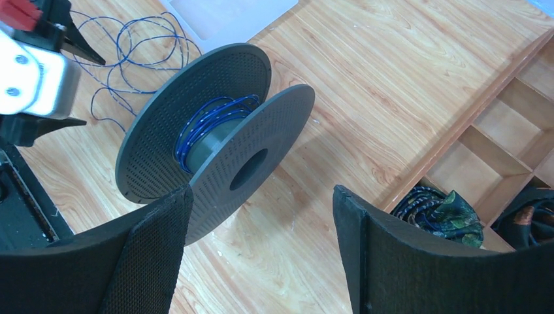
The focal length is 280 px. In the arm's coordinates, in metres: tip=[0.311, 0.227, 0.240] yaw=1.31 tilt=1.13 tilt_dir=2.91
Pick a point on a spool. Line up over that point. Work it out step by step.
Spool: pixel (235, 155)
Spot straight below the gripper: (280, 216)
Gap right in the image ≈ -0.028 m
Gap up in the image ≈ 0.036 m
Image right, in the arm's axes = (cos(yaw), sin(yaw)) = (cos(1.31), sin(1.31)) = (0.258, 0.966)
Image up, in the arm's axes = (-sin(yaw), cos(yaw)) = (-0.966, 0.258)
Move = gap right * image right + gap up * image up = -0.028 * (0.258, 0.966) + 0.036 * (-0.966, 0.258) = (-0.042, -0.018) m
Goal = tip + move = (0.311, 0.227) + (-0.042, -0.018) = (0.269, 0.209) m
Distance to move = sqrt((-0.042)^2 + (-0.018)^2) = 0.046 m
Lined up before the move (within 0.02 m)? 0.046 >= 0.02, so no
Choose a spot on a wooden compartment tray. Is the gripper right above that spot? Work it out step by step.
Wooden compartment tray: pixel (491, 157)
Spot straight below the gripper: (280, 216)
Gap right in the image ≈ 0.261 m
Gap up in the image ≈ 0.070 m
Image right, in the arm's axes = (cos(yaw), sin(yaw)) = (cos(1.31), sin(1.31)) = (0.258, 0.966)
Image up, in the arm's axes = (-sin(yaw), cos(yaw)) = (-0.966, 0.258)
Move = gap right * image right + gap up * image up = 0.261 * (0.258, 0.966) + 0.070 * (-0.966, 0.258) = (0.000, 0.270) m
Goal = tip + move = (0.311, 0.227) + (0.000, 0.270) = (0.311, 0.497) m
Distance to move = sqrt(0.000^2 + 0.270^2) = 0.270 m
Lined up (within 0.02 m)? 0.270 >= 0.02, so no
